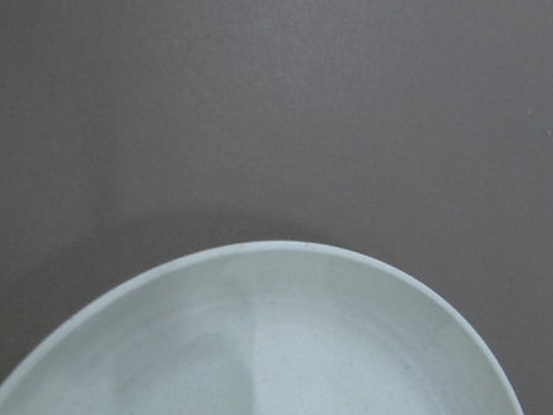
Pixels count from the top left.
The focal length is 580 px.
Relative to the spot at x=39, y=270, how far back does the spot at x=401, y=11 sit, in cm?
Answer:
7.1
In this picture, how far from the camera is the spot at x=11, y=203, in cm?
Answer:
18.2
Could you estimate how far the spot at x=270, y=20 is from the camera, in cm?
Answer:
22.7
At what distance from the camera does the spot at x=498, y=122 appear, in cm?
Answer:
26.3
